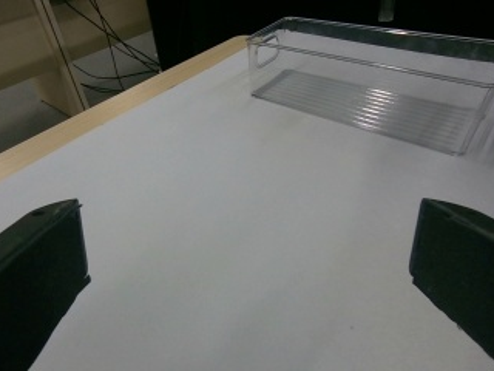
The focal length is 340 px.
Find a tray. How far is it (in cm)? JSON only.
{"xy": [405, 84], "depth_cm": 32.2}
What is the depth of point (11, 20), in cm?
135.4
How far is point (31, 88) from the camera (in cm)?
219.3
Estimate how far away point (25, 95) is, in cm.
213.1
